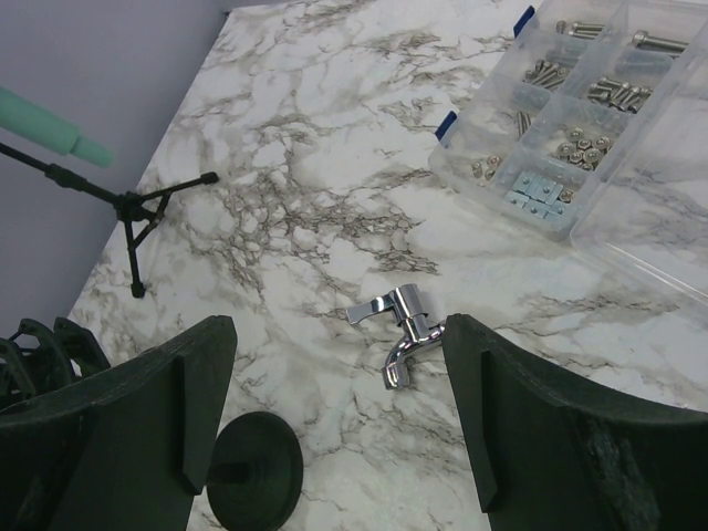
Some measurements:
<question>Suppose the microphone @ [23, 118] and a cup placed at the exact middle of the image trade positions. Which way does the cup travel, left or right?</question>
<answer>left</answer>
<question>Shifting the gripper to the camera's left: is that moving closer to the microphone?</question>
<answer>yes</answer>
